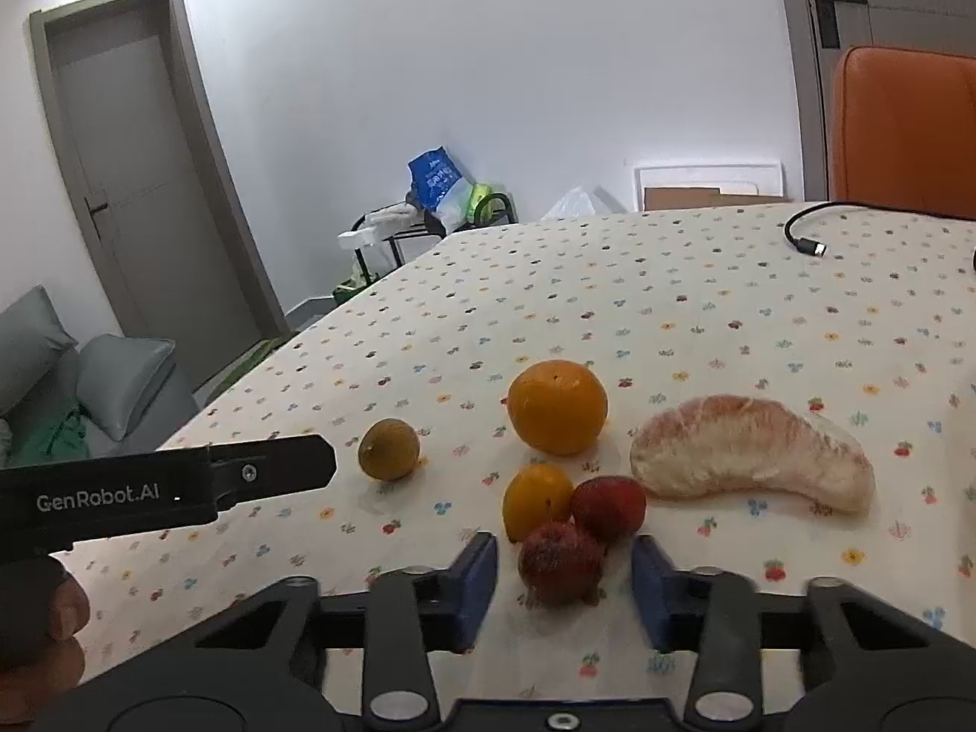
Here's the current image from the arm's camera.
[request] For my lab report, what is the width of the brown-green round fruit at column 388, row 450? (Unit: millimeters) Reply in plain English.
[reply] The span of the brown-green round fruit at column 388, row 450 from edge to edge is 27 mm.
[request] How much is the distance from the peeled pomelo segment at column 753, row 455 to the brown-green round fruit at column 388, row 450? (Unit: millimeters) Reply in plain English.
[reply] The Euclidean distance from the peeled pomelo segment at column 753, row 455 to the brown-green round fruit at column 388, row 450 measures 143 mm.
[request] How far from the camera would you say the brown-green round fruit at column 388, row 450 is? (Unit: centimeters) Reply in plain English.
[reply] Seen from the camera, the brown-green round fruit at column 388, row 450 lies at a depth of 22.2 cm.
